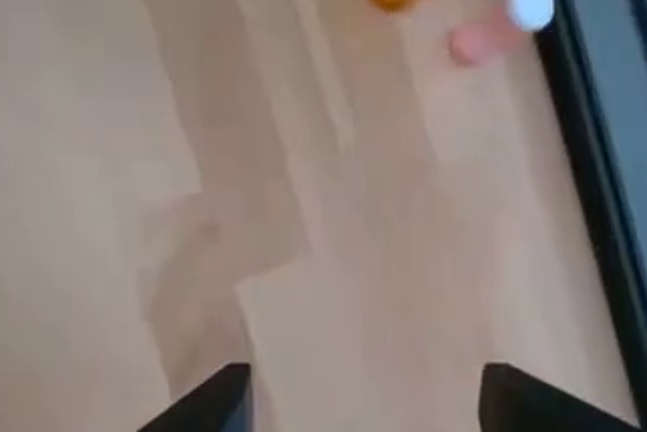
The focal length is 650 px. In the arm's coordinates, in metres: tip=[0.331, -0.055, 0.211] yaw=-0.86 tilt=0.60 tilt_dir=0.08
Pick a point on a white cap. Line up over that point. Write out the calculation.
White cap: pixel (531, 3)
Where the gripper would land: (150, 384)
Gap right in the picture ≈ 0.180 m
Gap up in the picture ≈ 0.198 m
Picture right, in the arm's axes = (cos(yaw), sin(yaw)) = (cos(-0.86), sin(-0.86)) = (0.652, -0.758)
Picture up, in the arm's axes = (-sin(yaw), cos(yaw)) = (0.758, 0.652)
Move = gap right × picture right + gap up × picture up = 0.180 × (0.652, -0.758) + 0.198 × (0.758, 0.652) = (0.267, -0.007) m
Goal = tip + move = (0.331, -0.055) + (0.267, -0.007) = (0.598, -0.062) m
Length of the move = √(0.267² + (-0.007)²) = 0.267 m
Already lined up (within 0.02 m)? 0.267 ≥ 0.02, so no
